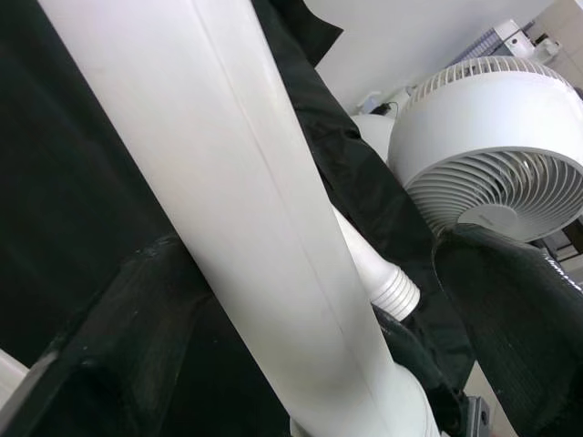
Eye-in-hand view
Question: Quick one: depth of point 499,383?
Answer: ~7.0 centimetres

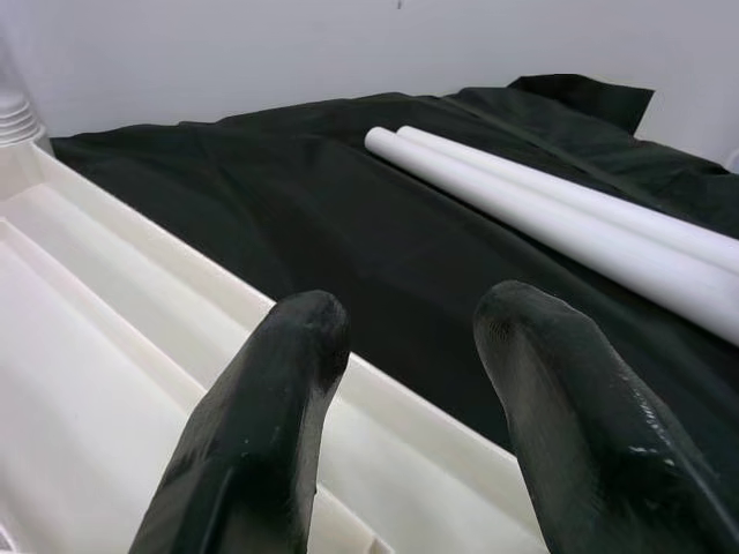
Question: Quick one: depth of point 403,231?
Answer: ~33.6 centimetres

